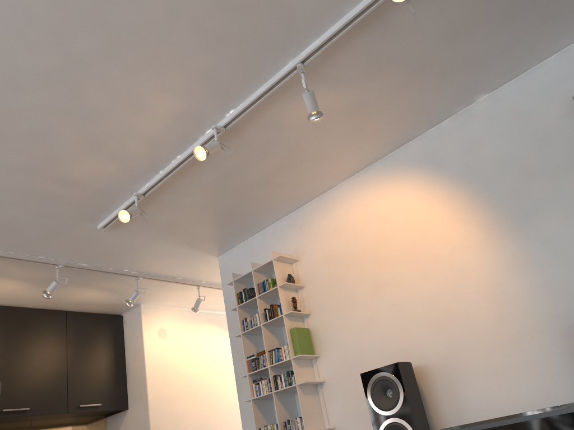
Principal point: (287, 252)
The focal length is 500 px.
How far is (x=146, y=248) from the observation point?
4234 millimetres

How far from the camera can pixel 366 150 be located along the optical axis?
346 centimetres

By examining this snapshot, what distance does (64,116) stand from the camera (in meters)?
2.61

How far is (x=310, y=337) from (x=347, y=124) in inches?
62.4

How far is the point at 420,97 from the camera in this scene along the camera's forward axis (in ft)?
9.93

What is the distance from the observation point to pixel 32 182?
3.08 meters

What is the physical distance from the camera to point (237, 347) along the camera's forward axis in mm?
4295

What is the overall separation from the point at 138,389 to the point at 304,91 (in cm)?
377

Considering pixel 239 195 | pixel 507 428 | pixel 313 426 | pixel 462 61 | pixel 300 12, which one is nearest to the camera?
pixel 300 12

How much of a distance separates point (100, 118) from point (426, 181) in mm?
2061

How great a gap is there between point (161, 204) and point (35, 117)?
116 cm

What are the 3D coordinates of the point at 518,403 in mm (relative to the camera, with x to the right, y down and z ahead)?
(1266, 831, 2713)

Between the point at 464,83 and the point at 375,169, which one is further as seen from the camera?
the point at 375,169

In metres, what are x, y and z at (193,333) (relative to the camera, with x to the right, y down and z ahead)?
(-1.10, 0.96, 5.84)

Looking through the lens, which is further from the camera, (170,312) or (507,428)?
(170,312)

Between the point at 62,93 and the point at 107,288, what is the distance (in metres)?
2.75

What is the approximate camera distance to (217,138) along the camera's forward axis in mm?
2837

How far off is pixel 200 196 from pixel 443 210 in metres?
1.70

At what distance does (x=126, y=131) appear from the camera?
2.82 meters

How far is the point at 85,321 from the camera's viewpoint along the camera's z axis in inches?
210

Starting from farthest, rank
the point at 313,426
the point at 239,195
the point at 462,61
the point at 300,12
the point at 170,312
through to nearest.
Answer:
the point at 170,312 → the point at 239,195 → the point at 313,426 → the point at 462,61 → the point at 300,12

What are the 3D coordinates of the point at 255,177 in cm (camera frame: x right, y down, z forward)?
(-22, -53, 352)

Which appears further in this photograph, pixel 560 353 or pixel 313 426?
pixel 313 426
